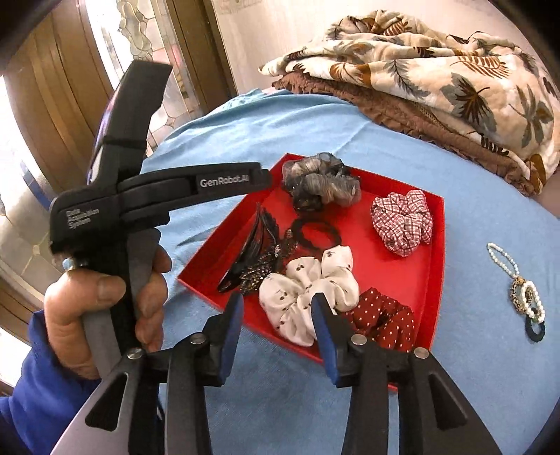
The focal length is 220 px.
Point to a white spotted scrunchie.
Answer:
[308,284]

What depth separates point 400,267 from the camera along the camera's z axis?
20.6 cm

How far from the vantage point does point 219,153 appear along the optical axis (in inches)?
15.94

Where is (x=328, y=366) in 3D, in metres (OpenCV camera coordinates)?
(0.021, 0.051, 0.076)

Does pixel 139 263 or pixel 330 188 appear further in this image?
pixel 330 188

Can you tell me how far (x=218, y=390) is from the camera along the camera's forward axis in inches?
6.23

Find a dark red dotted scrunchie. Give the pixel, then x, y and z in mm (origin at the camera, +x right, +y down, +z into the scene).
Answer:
[382,322], at (85, 65, 150)

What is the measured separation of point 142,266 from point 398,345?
0.188 m

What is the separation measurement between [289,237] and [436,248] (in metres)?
0.169

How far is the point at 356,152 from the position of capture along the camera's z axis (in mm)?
352

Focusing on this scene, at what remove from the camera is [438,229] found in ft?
0.663

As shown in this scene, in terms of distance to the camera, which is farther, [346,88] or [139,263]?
[346,88]

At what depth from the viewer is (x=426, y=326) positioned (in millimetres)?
148

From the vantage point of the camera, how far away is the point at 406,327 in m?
0.142

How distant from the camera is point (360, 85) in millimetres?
413

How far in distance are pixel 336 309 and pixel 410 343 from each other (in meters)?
0.073

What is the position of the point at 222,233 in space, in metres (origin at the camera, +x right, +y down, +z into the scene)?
(-0.061, -0.009, 0.237)

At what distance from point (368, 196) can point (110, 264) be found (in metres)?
0.292

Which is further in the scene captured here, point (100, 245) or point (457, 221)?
point (457, 221)
